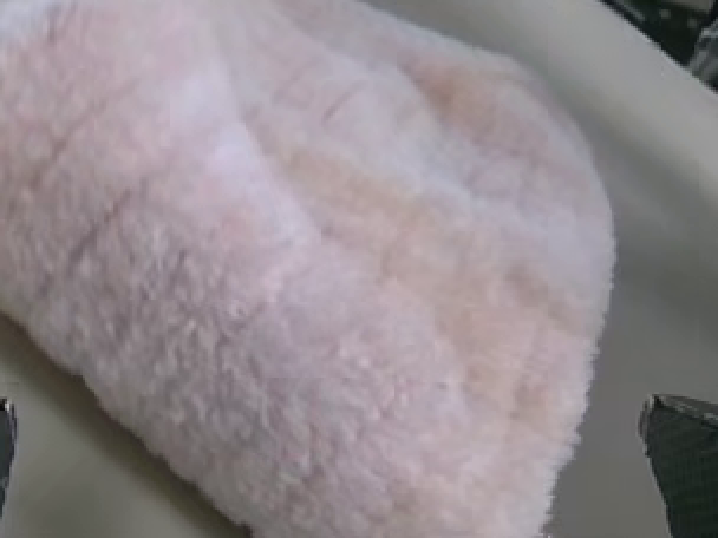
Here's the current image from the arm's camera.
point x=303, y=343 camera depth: 136 mm
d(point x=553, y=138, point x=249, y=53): 87 mm
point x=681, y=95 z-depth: 668 mm
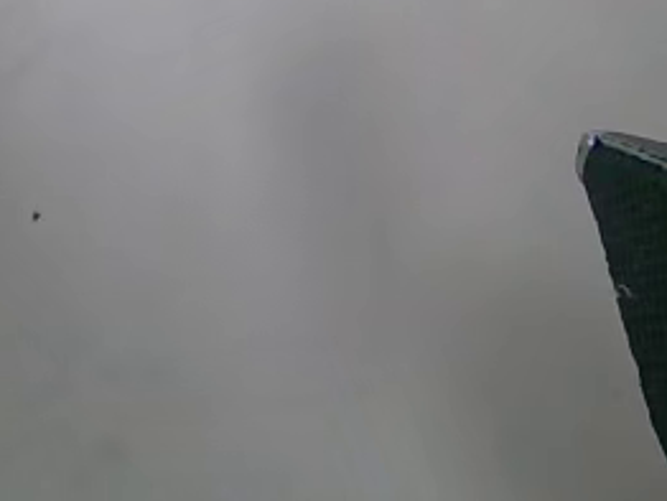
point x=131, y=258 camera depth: 178 mm
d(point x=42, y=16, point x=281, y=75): 65 mm
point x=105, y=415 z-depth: 165 mm
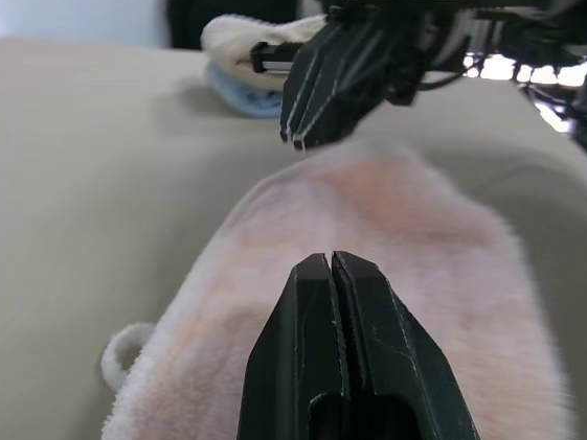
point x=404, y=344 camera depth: 64 mm
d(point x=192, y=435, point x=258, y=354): 48 mm
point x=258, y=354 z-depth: 66 mm
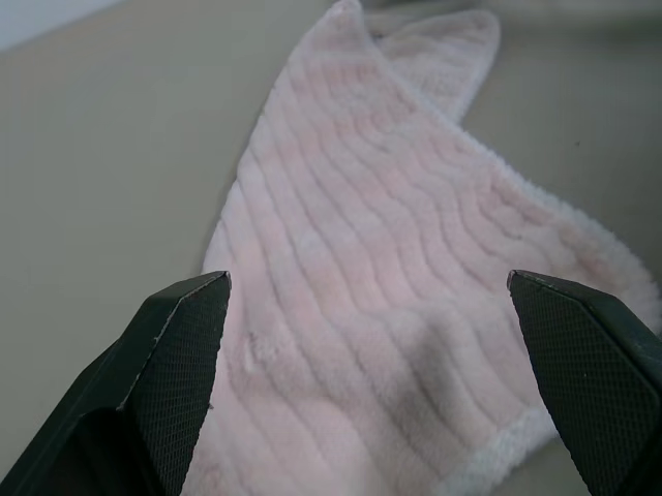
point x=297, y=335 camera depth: 142 mm
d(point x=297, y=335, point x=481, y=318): 65 mm
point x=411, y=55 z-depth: 307 mm
